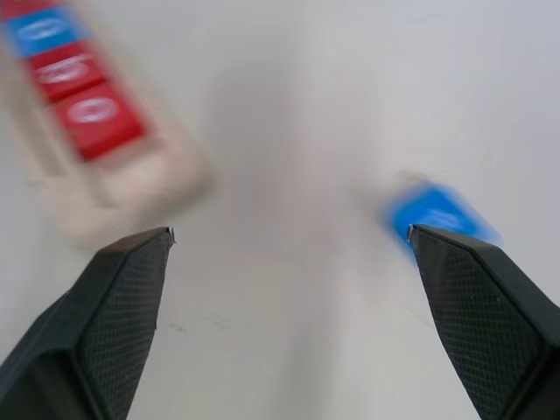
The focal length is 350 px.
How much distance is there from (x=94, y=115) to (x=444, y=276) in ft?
0.50

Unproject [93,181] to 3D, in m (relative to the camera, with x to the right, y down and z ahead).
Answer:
(-0.078, -0.012, 0.148)

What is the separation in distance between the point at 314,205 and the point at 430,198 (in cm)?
5.2

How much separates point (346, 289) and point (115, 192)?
108 millimetres

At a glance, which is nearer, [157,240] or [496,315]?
[496,315]

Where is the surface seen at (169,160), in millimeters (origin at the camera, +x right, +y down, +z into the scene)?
(-48, -22, 157)

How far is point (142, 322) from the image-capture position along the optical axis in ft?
0.26

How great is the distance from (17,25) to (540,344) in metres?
0.23

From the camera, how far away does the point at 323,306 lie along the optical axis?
148mm

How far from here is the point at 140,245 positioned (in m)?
0.08

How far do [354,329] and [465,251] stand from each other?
80 mm

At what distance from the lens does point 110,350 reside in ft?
0.21

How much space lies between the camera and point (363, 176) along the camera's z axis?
0.17 metres

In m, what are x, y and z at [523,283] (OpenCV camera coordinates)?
(0.048, 0.014, 0.065)

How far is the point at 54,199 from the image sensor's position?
0.14 meters

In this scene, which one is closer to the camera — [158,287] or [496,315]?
[496,315]

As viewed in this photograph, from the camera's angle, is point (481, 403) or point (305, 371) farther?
point (305, 371)

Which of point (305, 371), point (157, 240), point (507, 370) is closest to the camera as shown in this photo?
point (507, 370)

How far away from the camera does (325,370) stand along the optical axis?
13.5cm

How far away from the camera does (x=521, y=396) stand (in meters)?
0.06

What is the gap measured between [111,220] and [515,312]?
139mm

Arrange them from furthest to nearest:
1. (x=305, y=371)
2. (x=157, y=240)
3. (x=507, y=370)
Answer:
(x=305, y=371) → (x=157, y=240) → (x=507, y=370)

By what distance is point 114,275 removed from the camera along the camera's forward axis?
6.7 cm
